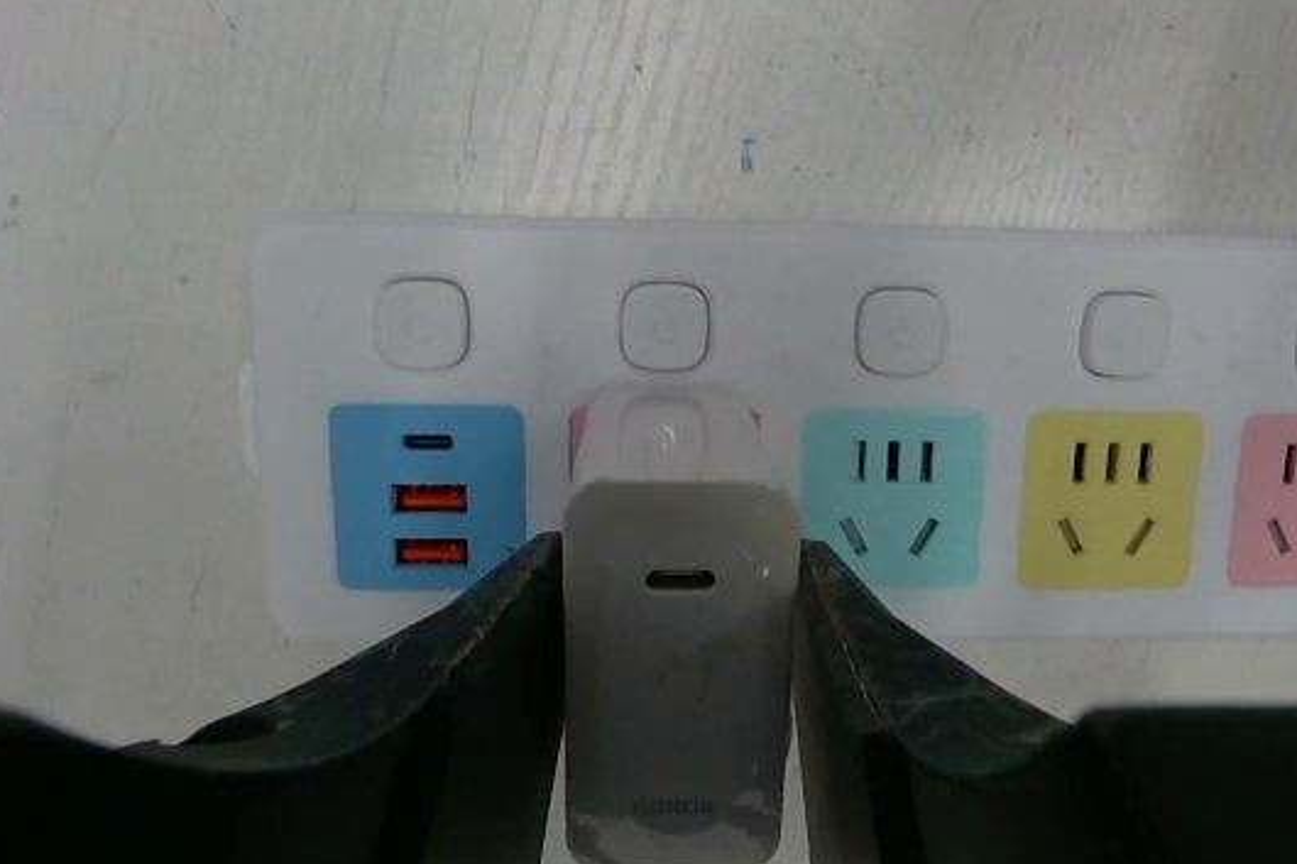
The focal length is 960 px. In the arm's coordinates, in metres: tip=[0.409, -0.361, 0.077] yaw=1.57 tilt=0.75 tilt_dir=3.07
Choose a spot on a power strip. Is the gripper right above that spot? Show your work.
Power strip: at (1055, 436)
Where the gripper would land: (678, 560)
Error right in the image ≈ 0.071 m
Error up in the image ≈ 0.016 m
Image right, in the arm's axes = (cos(yaw), sin(yaw)) = (cos(1.57), sin(1.57)) = (0.001, 1.000)
Image up, in the arm's axes = (-sin(yaw), cos(yaw)) = (-1.000, 0.001)
Move = error right × image right + error up × image up = 0.071 × (0.001, 1.000) + 0.016 × (-1.000, 0.001) = (-0.016, 0.071) m
New position = tip + move = (0.409, -0.361) + (-0.016, 0.071) = (0.393, -0.290) m
Distance to move = √((-0.016)² + 0.071²) = 0.073 m
Lined up (within 0.02 m)? 0.073 ≥ 0.02, so no
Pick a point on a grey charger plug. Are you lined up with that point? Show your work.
Grey charger plug: at (679, 517)
Where the gripper would land: (678, 560)
Error right in the image ≈ 0.000 m
Error up in the image ≈ 0.013 m
Image right, in the arm's axes = (cos(yaw), sin(yaw)) = (cos(1.57), sin(1.57)) = (0.001, 1.000)
Image up, in the arm's axes = (-sin(yaw), cos(yaw)) = (-1.000, 0.001)
Move = error right × image right + error up × image up = 0.000 × (0.001, 1.000) + 0.013 × (-1.000, 0.001) = (-0.013, 0.000) m
New position = tip + move = (0.409, -0.361) + (-0.013, 0.000) = (0.396, -0.361) m
Distance to move = √((-0.013)² + 0.000²) = 0.013 m
Lined up (within 0.02 m)? 0.013 < 0.02, so yes
